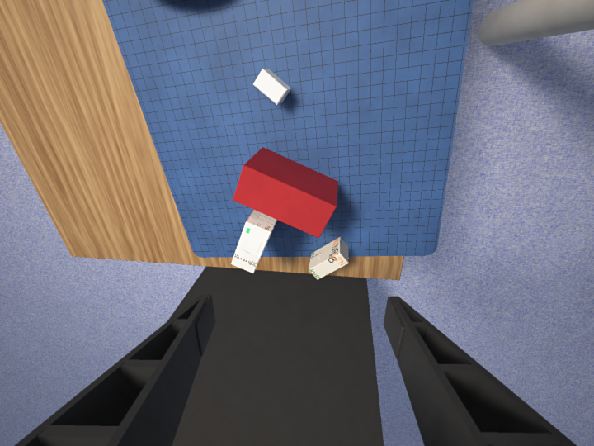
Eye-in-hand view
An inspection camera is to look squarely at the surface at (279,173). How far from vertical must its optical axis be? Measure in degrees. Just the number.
90

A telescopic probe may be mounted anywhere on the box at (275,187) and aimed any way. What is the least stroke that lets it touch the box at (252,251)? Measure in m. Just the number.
0.007

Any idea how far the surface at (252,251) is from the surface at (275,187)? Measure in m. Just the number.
0.077

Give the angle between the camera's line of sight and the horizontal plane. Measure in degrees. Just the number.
60

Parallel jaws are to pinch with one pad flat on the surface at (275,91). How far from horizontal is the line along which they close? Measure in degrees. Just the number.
90

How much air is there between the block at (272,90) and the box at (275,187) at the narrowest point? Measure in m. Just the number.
0.057

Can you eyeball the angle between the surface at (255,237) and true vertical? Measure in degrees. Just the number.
90

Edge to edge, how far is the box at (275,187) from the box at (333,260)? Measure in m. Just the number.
0.049

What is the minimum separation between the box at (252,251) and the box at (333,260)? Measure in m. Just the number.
0.067

